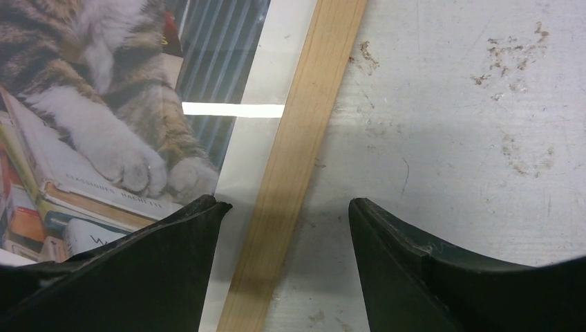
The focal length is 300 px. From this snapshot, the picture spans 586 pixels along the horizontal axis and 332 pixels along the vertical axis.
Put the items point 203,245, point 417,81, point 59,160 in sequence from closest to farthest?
1. point 203,245
2. point 417,81
3. point 59,160

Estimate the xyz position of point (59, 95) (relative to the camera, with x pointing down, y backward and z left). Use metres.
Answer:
(-0.039, -0.164, 0.128)

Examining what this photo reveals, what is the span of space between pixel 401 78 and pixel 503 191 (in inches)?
2.88

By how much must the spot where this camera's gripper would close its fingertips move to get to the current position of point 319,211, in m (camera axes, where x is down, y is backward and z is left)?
(0.005, -0.005, -0.018)

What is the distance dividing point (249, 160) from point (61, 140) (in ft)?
0.356

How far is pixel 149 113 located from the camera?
0.525 feet

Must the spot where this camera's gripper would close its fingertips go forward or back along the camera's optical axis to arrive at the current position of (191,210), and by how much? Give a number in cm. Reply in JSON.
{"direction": "back", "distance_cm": 2.9}

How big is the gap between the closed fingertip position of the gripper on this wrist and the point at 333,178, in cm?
2.7

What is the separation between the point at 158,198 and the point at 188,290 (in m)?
0.074

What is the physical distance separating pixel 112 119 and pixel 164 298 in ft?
0.388

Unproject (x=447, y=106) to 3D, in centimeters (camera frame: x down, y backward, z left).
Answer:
(-2.9, -14.3, -7.5)

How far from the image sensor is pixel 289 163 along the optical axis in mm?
154

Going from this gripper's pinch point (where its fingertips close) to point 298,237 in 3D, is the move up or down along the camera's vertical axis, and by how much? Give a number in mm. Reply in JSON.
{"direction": "down", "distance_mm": 19}

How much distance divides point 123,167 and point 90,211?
0.108ft

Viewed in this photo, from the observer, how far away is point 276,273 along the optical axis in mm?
158

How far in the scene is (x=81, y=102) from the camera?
0.537 feet

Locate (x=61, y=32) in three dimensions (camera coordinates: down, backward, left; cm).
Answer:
(-7.1, -15.9, 12.3)

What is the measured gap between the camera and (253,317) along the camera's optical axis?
0.531 ft

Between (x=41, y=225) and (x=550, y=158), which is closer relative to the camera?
(x=550, y=158)

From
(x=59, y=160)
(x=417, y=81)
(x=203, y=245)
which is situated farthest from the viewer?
(x=59, y=160)

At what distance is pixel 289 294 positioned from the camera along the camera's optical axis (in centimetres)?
15.9

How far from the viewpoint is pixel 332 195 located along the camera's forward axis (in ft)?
0.501

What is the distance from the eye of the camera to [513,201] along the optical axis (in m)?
0.143

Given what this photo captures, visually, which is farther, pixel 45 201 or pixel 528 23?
pixel 45 201

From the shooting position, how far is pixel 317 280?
15.7cm

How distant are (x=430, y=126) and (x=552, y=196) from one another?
0.066m

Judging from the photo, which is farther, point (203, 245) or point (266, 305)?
point (266, 305)
